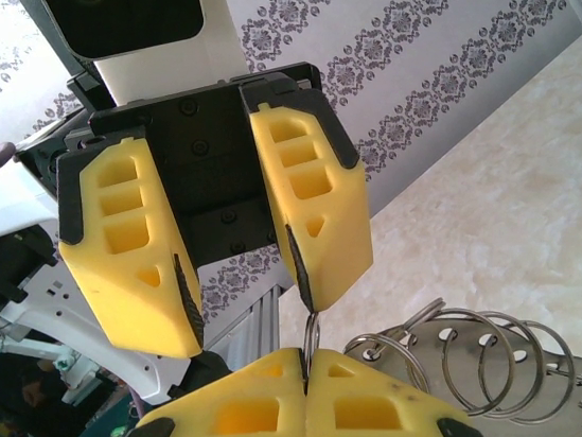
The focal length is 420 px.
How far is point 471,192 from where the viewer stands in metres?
0.567

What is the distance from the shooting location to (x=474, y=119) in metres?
0.717

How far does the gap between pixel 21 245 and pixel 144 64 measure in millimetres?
350

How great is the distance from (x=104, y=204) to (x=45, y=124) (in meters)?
0.704

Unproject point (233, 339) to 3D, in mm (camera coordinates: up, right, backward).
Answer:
(-234, -110, -811)

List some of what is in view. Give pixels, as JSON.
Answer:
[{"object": "keyring", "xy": [475, 363]}]

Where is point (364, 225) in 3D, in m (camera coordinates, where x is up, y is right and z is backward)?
(-0.002, 0.020, -0.115)

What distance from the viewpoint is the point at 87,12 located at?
0.121 meters

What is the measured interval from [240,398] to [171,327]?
3.0 cm

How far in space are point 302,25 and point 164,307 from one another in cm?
64.7

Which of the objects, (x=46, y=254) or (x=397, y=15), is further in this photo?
(x=397, y=15)

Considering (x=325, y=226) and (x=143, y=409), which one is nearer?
(x=325, y=226)

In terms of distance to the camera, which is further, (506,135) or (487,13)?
(487,13)

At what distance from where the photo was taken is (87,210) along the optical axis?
0.361ft

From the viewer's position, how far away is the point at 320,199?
0.355 feet

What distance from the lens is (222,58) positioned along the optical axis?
0.152 meters

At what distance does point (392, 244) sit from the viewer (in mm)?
626

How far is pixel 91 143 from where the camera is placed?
5.54 inches
